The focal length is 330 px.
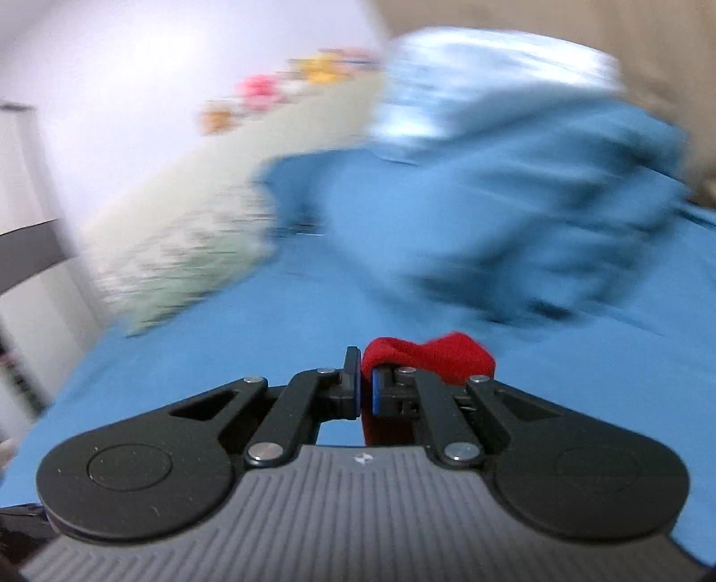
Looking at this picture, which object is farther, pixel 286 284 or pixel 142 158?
pixel 142 158

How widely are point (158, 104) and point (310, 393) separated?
165.8 cm

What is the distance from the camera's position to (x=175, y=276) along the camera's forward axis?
1009 mm

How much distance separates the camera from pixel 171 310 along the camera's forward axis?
952 millimetres

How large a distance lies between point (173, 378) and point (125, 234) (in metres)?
1.075

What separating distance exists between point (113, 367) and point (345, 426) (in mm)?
839

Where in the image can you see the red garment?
[434, 358]

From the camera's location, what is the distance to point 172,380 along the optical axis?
51.2 cm

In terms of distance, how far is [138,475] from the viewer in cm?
4.2

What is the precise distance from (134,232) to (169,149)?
0.404 metres

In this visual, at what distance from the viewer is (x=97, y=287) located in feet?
4.068

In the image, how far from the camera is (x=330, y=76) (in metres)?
1.287

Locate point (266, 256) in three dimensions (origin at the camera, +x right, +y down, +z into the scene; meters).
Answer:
(-0.318, -0.092, 1.052)

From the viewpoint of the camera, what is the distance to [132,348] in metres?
0.811

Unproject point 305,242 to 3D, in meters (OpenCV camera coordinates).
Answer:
(-0.186, -0.134, 1.045)

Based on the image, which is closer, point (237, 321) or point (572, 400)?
point (572, 400)

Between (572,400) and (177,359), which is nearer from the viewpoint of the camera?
(572,400)

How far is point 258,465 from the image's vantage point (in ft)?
0.176
